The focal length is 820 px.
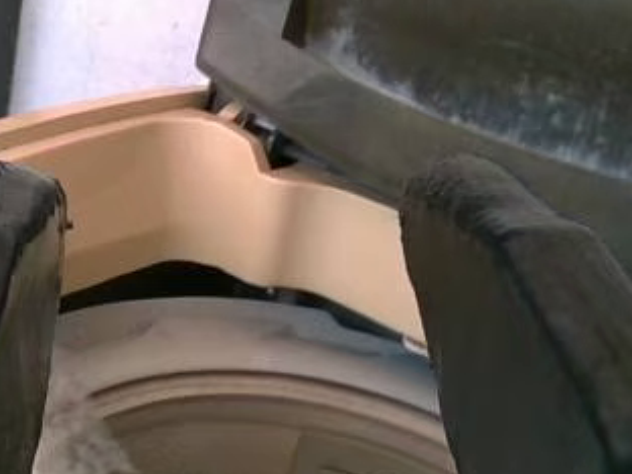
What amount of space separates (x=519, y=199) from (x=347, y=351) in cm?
39.3

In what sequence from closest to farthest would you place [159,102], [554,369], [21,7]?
[554,369], [159,102], [21,7]

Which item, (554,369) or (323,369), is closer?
(554,369)

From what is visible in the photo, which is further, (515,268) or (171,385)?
(171,385)

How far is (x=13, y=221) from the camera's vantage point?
0.253 ft

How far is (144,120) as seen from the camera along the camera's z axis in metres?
0.439

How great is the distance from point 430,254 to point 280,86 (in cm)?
37.3

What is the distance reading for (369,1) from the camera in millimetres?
440

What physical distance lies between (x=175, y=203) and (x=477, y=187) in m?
0.391

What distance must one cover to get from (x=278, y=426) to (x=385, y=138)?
0.175 meters

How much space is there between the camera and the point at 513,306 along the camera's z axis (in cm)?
7.6

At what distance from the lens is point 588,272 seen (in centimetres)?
7.6

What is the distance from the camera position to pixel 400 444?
48.7cm

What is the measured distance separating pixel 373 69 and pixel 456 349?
0.368 metres

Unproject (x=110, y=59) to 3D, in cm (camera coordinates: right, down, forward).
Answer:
(-19.1, -16.4, 73.6)

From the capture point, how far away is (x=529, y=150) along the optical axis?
0.412 metres

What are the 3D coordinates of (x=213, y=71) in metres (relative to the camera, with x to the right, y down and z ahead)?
(-0.062, -0.100, 0.487)

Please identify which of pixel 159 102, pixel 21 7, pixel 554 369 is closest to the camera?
pixel 554 369

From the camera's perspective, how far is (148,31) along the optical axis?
70.9 centimetres

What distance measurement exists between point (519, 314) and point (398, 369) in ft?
1.339

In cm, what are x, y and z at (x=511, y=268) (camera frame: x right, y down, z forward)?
(1.7, 0.3, 7.7)

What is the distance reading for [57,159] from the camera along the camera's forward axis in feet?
1.285
